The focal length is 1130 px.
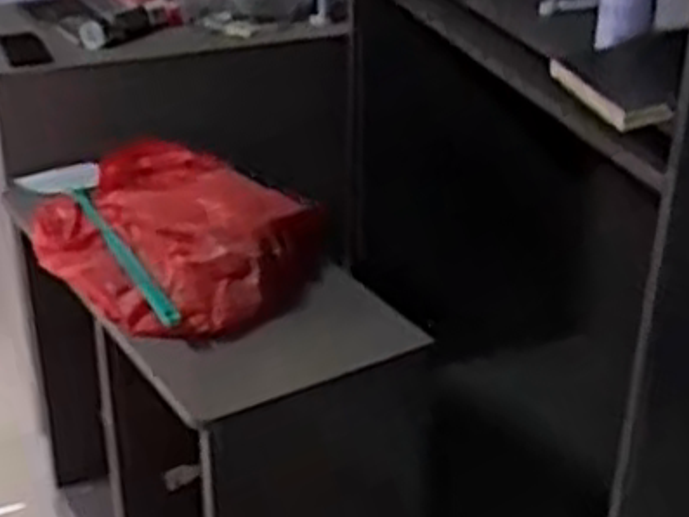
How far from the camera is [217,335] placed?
1439 millimetres

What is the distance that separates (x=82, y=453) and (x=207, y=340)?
0.76 m

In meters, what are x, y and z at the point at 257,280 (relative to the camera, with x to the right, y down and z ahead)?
(-0.113, 0.028, 1.467)

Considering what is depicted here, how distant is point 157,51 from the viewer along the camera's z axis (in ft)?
6.91

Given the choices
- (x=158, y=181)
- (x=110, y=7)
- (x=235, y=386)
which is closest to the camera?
(x=235, y=386)

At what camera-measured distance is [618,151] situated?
1.20m

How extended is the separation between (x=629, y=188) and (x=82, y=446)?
117.5 centimetres

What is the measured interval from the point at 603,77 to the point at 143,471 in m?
1.03

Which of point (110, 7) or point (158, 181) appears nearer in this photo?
point (158, 181)

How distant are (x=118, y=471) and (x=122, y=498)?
0.194 ft

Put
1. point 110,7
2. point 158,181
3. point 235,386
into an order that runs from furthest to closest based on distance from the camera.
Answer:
point 110,7 → point 158,181 → point 235,386

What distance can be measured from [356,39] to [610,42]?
0.86 m

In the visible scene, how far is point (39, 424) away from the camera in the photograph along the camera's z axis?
230.6 cm

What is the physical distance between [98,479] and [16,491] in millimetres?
157

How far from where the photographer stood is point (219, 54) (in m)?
2.11

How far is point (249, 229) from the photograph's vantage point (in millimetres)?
1519

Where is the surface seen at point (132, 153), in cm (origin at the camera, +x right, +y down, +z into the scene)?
(-33.6, -16.7, 179.3)

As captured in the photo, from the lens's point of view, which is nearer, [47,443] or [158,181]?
[158,181]

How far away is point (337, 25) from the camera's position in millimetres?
2130

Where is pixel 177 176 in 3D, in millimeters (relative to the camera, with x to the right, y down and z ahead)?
(-260, -128, 1760)

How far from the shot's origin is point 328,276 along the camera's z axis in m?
1.57

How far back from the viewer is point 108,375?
80.58 inches

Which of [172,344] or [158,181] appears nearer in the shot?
[172,344]
